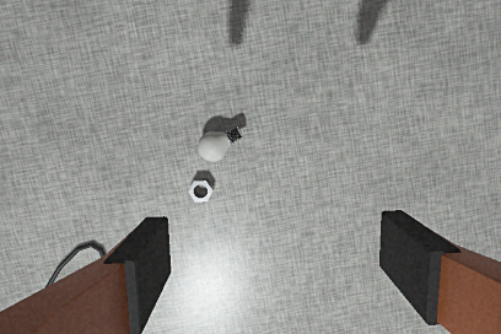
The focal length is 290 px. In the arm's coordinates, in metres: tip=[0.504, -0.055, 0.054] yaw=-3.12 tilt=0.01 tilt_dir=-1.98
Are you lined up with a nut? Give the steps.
Nut: pixel (195, 194)
Where the gripper would land: (261, 169)
Gap right in the image ≈ -0.060 m
Gap up in the image ≈ -0.021 m
Image right, in the arm's axes = (cos(yaw), sin(yaw)) = (cos(-3.12), sin(-3.12)) = (-1.000, -0.022)
Image up, in the arm's axes = (-sin(yaw), cos(yaw)) = (0.022, -1.000)
Move = gap right * image right + gap up * image up = -0.060 * (-1.000, -0.022) + (-0.021) * (0.022, -1.000) = (0.060, 0.022) m
Goal = tip + move = (0.504, -0.055) + (0.060, 0.022) = (0.564, -0.033) m
Distance to move = sqrt(0.060^2 + 0.022^2) = 0.064 m
Lined up (within 0.02 m)? 0.064 >= 0.02, so no
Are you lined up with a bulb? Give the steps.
Bulb: pixel (217, 144)
Where the gripper would land: (261, 169)
Gap right in the image ≈ -0.036 m
Gap up in the image ≈ 0.028 m
Image right, in the arm's axes = (cos(yaw), sin(yaw)) = (cos(-3.12), sin(-3.12)) = (-1.000, -0.022)
Image up, in the arm's axes = (-sin(yaw), cos(yaw)) = (0.022, -1.000)
Move = gap right * image right + gap up * image up = -0.036 * (-1.000, -0.022) + 0.028 * (0.022, -1.000) = (0.037, -0.027) m
Goal = tip + move = (0.504, -0.055) + (0.037, -0.027) = (0.541, -0.082) m
Distance to move = sqrt(0.037^2 + (-0.027)^2) = 0.046 m
Lined up (within 0.02 m)? 0.046 >= 0.02, so no
